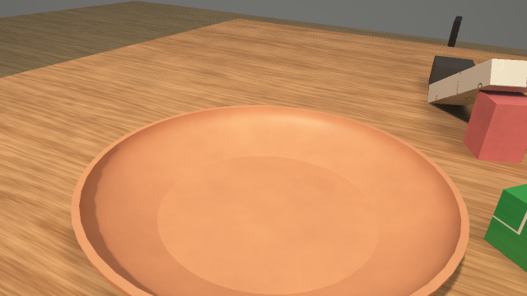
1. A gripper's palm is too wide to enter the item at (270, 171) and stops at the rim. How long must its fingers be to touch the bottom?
3.1 centimeters
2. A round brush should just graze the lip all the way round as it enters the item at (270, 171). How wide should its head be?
24.2 centimeters
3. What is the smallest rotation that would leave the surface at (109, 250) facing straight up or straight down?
37 degrees
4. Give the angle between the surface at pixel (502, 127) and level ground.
90 degrees
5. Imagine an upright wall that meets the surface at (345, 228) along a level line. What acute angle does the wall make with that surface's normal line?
0 degrees
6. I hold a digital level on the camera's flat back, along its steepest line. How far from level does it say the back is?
62 degrees
